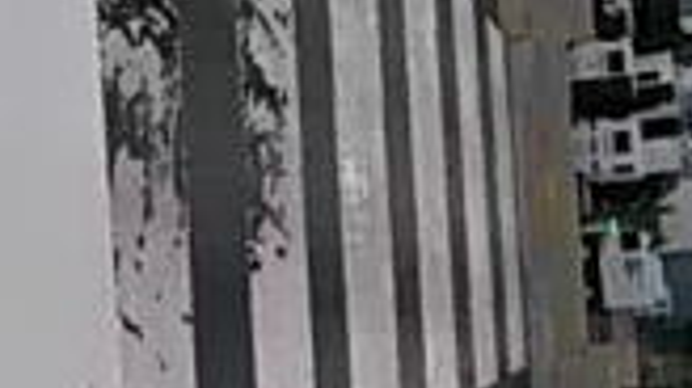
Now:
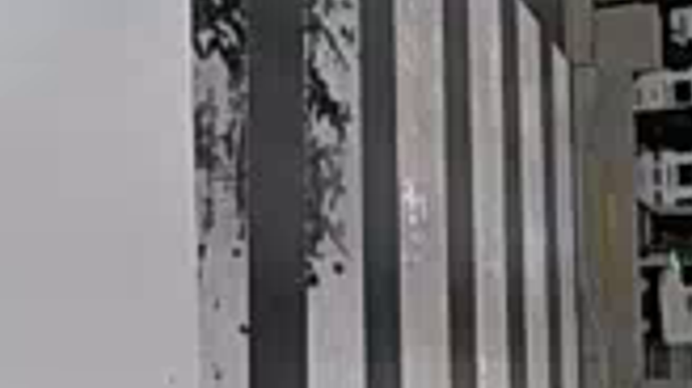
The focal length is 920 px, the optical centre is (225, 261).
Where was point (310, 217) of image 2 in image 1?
[251, 202]
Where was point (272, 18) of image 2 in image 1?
[203, 5]
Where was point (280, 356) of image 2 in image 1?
[227, 341]
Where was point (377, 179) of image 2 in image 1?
[317, 161]
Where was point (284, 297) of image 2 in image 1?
[229, 282]
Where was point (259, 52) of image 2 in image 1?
[191, 39]
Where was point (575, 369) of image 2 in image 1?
[521, 338]
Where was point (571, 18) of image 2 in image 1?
out of view
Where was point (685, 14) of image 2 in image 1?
out of view
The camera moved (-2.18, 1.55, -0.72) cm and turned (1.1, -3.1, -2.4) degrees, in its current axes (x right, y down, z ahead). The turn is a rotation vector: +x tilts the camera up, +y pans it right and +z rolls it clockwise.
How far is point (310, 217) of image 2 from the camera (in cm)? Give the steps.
Same point in image 1: (251, 202)
Lens distortion: small
With the camera's turn undone = (251, 202) rotated by (-1.1, 3.1, 2.4) degrees = (303, 222)
Disparity in x = 303 - 310 = -7 px, too small to triangulate
Estimated depth ~ 253.1 cm
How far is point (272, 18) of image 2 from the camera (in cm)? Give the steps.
Same point in image 1: (203, 5)
Lens distortion: small
With the camera's turn undone = (203, 5) rotated by (-1.1, 3.1, 2.4) degrees = (263, 24)
Disparity in x = 263 - 272 = -9 px, too small to triangulate
Estimated depth ~ 238.9 cm
